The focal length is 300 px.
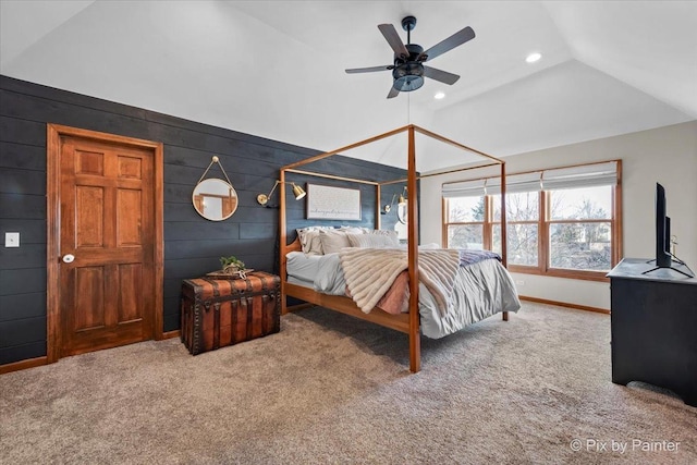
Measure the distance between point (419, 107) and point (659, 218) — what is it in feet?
10.9

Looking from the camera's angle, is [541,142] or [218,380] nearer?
[218,380]

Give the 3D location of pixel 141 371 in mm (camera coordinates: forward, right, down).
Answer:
(2441, -1704, 1145)

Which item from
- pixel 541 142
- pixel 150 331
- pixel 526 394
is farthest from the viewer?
pixel 541 142

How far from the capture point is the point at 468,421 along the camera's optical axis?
1.79m

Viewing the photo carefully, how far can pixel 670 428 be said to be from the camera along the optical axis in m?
1.71

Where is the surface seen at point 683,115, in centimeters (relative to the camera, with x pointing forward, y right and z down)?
(350, 394, -137)

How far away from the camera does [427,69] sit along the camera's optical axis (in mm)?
2703

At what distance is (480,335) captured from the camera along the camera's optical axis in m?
3.25

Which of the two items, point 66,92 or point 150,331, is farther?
point 150,331

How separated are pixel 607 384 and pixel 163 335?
13.2 ft

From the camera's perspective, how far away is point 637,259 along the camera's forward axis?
3215mm

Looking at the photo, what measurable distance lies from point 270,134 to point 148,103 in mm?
1392

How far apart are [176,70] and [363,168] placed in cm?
317

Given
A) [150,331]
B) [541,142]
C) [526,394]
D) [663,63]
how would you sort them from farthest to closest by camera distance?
[541,142] > [150,331] > [663,63] > [526,394]

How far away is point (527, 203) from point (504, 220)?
1.48m

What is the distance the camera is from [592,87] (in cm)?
367

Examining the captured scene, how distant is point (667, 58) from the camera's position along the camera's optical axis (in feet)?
7.83

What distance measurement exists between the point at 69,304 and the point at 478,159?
5982 millimetres

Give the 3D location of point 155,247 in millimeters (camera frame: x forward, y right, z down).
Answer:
(3137, -2040, 161)

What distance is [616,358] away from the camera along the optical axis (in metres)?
2.21

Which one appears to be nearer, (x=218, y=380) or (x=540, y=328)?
(x=218, y=380)

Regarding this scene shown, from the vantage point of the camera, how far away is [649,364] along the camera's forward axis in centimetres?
209
